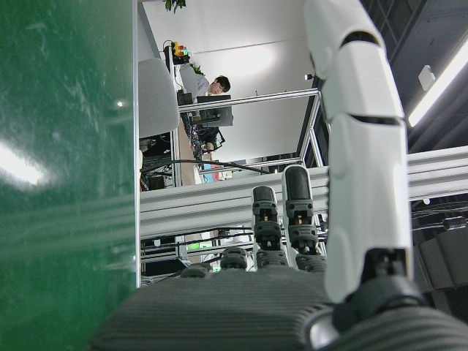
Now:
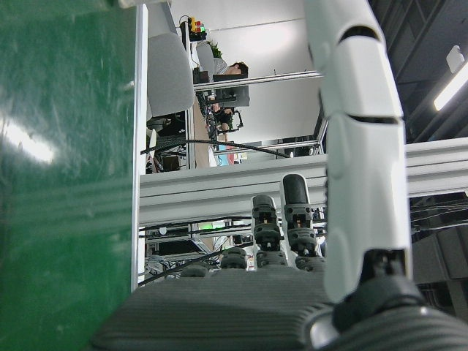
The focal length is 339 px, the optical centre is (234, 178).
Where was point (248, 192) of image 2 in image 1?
[237, 205]
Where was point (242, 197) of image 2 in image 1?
[231, 209]
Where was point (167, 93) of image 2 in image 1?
[152, 115]
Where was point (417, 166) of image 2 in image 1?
hidden
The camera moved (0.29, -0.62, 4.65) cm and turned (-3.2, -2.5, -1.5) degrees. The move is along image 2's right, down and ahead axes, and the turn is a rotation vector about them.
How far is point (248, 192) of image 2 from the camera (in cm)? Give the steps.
In image 1: (237, 205)
Lens distortion: small
Corrected for the turn = (237, 205) rotated by (3.2, 2.5, 1.5) degrees = (251, 186)
Shift in y = 186 - 192 = -6 px, too small to triangulate
Depth by eye ≈ 42.3 cm
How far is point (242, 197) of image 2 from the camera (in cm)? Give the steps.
In image 1: (231, 209)
Lens distortion: small
Corrected for the turn = (231, 209) rotated by (3.2, 2.5, 1.5) degrees = (245, 190)
Shift in y = 190 - 197 = -7 px, too small to triangulate
Depth by eye ≈ 42.3 cm
